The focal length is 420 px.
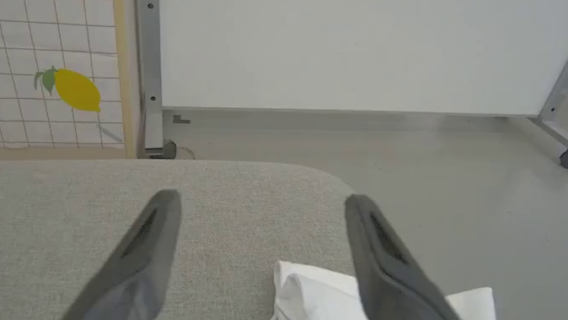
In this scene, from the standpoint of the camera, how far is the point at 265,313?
0.26 m

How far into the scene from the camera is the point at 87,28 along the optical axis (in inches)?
28.55

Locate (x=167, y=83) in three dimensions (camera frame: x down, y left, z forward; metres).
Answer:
(-0.187, 0.283, 0.995)

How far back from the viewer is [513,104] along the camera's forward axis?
1250mm

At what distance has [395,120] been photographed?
4.198ft

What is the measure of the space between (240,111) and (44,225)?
89.6cm

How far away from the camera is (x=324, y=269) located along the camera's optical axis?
0.30 meters

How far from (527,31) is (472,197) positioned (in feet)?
1.53

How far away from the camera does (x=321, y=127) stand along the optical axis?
1200mm

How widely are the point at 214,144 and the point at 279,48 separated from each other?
0.947 feet

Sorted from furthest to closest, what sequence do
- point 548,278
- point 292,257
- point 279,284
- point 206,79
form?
point 206,79 > point 548,278 > point 292,257 > point 279,284

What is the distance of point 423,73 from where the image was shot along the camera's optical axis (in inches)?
44.42

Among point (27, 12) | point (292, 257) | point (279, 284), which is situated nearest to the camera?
point (279, 284)

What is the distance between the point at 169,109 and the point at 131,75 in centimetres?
22.1

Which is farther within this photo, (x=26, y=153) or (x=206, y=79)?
(x=206, y=79)

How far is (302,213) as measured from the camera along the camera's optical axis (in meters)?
0.36

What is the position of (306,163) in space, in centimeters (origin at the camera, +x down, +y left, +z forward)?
(0.9, -5.6, 104.1)

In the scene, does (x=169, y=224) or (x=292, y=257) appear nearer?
(x=169, y=224)

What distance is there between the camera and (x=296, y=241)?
0.33 metres

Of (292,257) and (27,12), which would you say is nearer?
(292,257)

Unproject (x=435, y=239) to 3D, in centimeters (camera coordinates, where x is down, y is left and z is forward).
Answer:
(16.4, -31.0, 88.0)

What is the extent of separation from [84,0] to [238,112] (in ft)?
1.75

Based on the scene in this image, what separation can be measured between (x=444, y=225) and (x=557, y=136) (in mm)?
545
